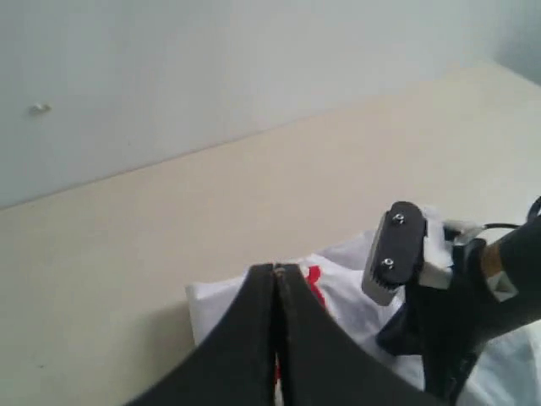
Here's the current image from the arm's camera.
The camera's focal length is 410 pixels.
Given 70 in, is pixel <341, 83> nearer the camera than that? Yes
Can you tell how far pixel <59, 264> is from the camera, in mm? 468 mm
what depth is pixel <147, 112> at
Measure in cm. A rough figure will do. 55 cm
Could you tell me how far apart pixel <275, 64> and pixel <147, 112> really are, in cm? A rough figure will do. 20 cm
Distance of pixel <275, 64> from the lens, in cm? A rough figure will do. 61 cm
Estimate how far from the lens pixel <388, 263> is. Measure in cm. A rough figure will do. 27 cm
